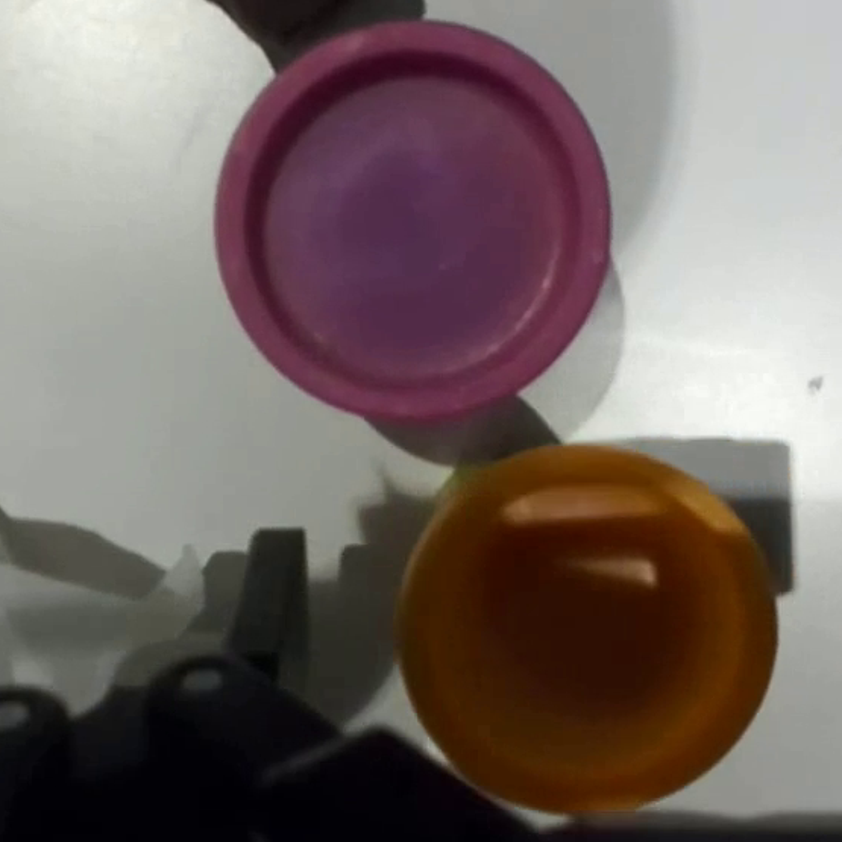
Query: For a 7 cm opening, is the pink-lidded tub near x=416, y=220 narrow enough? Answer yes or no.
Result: Yes
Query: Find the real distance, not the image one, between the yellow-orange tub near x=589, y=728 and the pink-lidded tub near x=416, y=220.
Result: 7.3 cm
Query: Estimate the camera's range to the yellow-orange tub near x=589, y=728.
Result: 15.4 cm
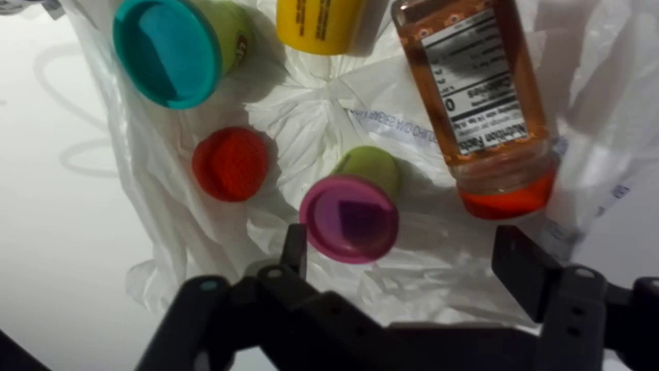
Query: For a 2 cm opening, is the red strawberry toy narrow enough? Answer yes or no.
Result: No
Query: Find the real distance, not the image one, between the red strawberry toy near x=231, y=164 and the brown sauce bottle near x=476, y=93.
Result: 13.3 cm
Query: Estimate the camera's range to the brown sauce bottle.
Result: 15.2 cm
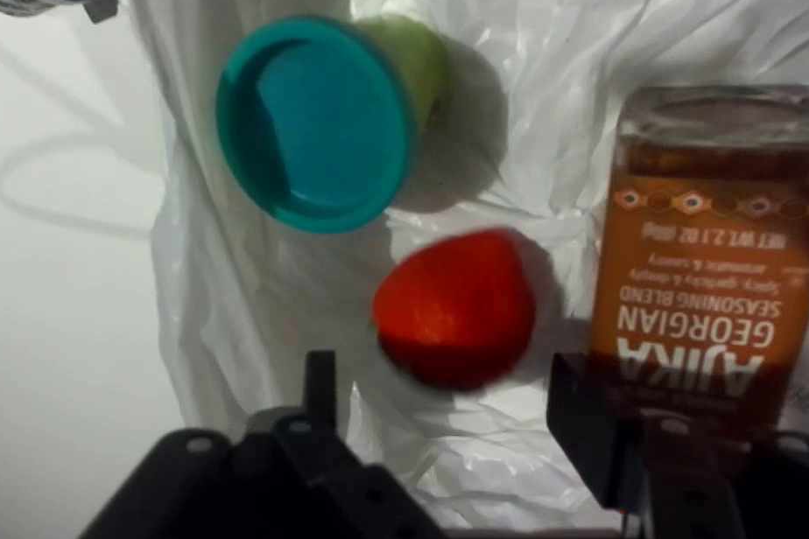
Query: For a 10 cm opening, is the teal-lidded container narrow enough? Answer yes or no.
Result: Yes
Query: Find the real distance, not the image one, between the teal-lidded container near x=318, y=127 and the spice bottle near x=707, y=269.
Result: 9.1 cm
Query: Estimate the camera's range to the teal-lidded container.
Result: 15.5 cm
